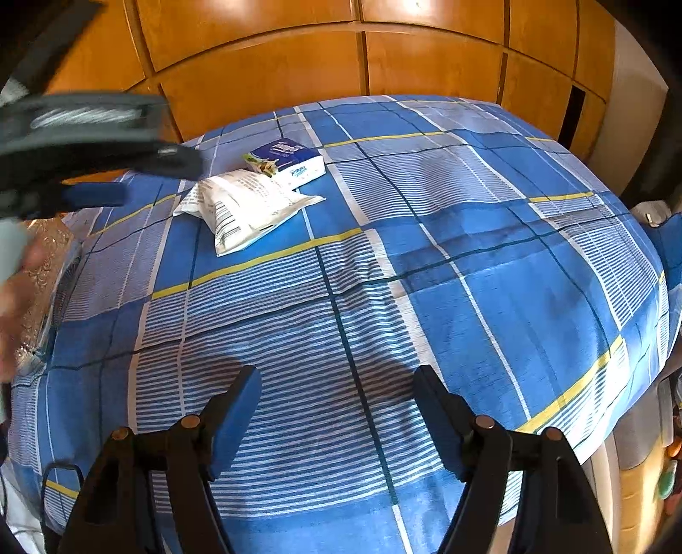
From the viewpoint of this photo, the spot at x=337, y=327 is 13.5 cm away.
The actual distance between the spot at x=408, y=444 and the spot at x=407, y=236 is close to 12.8 cm.
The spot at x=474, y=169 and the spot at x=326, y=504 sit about 29.8 cm from each other.
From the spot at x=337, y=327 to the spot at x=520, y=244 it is 14.9 cm.
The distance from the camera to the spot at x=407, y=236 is 16.9 cm.
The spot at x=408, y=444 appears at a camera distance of 10.0 cm.
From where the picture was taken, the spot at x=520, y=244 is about 15.7 cm away.
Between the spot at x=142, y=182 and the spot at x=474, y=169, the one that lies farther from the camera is the spot at x=142, y=182.
